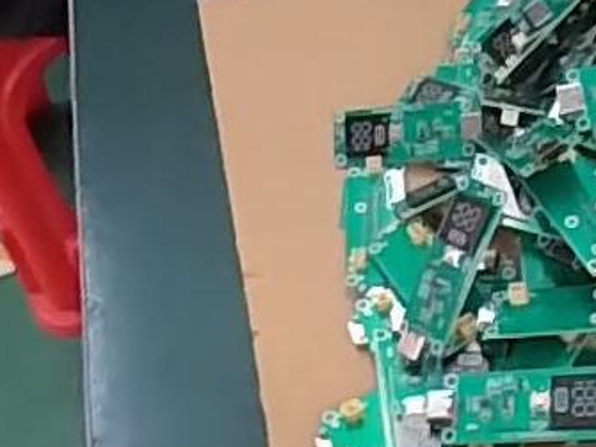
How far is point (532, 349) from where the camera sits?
269mm

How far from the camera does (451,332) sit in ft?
0.92

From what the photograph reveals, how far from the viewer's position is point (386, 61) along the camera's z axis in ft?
1.40

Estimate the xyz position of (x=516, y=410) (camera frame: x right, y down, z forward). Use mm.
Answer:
(57, 48, 261)

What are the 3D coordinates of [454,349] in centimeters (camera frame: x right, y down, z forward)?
(4.3, 3.5, 28.0)

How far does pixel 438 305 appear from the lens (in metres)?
0.28

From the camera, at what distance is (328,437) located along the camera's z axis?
0.28 m

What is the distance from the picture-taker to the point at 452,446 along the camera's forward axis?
0.876ft

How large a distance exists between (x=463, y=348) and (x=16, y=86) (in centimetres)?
81.1

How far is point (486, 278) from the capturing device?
0.29 m

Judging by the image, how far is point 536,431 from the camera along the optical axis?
10.15 inches

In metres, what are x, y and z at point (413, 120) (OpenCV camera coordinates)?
(0.038, -0.034, 0.330)

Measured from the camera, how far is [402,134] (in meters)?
0.33
